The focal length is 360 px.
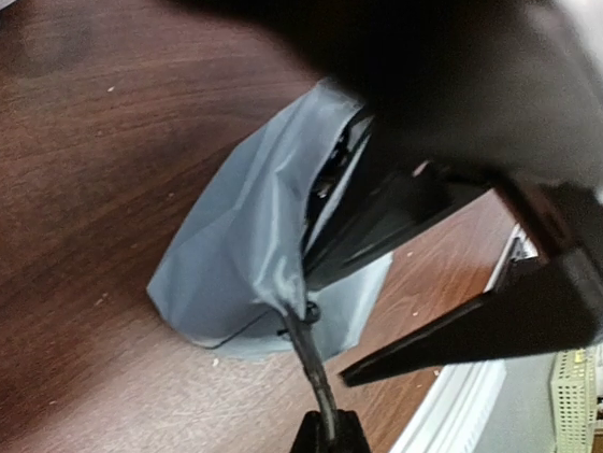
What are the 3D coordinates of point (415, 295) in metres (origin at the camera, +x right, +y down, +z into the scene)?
(0.104, 0.063, 0.315)

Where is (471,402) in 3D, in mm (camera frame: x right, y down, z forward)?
(189, 198, 342)

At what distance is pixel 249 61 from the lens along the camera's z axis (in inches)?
9.73

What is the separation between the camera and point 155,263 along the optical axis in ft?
0.574

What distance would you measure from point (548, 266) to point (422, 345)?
36 mm

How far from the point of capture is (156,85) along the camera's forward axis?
19.5cm

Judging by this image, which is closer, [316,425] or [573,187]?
[573,187]

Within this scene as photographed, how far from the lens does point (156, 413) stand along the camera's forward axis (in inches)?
6.08

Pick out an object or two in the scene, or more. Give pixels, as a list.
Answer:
- grey pouch (242, 240)

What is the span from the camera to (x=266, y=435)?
7.43 inches

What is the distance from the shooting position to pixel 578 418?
532mm

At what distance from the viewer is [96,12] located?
17.4cm

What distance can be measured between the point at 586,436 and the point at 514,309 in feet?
2.821

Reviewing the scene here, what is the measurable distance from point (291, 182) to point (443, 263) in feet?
0.956

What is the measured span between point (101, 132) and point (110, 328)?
0.327 ft

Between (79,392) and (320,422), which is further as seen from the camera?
(79,392)

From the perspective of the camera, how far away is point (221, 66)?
0.230m
